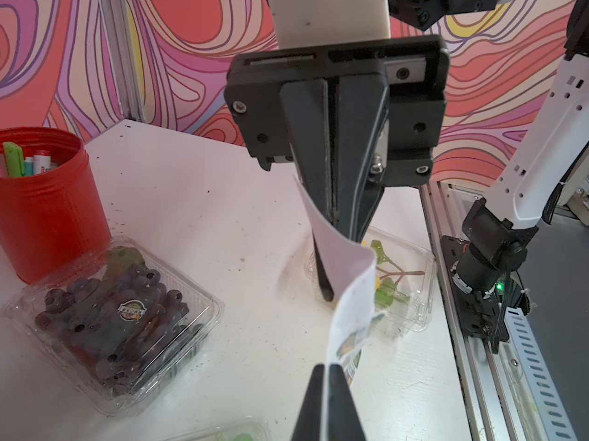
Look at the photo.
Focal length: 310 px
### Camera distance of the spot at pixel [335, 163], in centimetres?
The camera sees the spot at pixel [335, 163] at a depth of 12.3 cm.

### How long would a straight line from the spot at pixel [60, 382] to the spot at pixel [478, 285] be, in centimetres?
The 3D distance between the spot at pixel [60, 382] and the spot at pixel [478, 285] comes to 54.5 cm.

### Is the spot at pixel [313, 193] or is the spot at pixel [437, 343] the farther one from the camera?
Out of the spot at pixel [313, 193] and the spot at pixel [437, 343], the one further from the camera is the spot at pixel [437, 343].

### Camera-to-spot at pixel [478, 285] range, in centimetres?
The picture puts the spot at pixel [478, 285] at a depth of 46.8 cm.

